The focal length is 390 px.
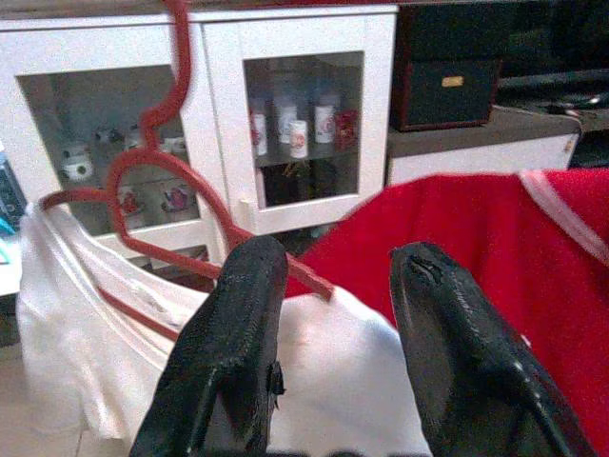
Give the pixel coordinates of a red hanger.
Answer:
(152,154)

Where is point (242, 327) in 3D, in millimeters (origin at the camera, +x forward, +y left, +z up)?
(65, 11, -17)

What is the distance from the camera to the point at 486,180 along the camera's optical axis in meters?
0.248

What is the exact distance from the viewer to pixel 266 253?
0.086m

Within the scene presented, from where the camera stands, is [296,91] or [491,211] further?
[296,91]

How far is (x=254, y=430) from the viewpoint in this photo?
69mm

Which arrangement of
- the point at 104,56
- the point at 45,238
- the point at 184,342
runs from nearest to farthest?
1. the point at 184,342
2. the point at 45,238
3. the point at 104,56

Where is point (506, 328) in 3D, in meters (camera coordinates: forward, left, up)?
(0.065, -0.033, -0.017)

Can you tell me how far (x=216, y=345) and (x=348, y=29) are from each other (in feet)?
2.474

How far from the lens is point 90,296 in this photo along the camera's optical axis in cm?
25.5

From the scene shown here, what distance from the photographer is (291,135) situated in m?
0.835

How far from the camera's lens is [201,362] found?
0.198 feet

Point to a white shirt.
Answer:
(76, 361)

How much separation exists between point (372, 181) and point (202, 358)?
0.840 m

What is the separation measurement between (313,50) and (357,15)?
100mm

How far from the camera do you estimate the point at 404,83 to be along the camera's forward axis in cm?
84.4

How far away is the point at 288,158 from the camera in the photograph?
2.783 feet

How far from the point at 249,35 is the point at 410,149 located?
42.2 cm

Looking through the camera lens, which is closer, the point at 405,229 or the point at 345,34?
the point at 405,229
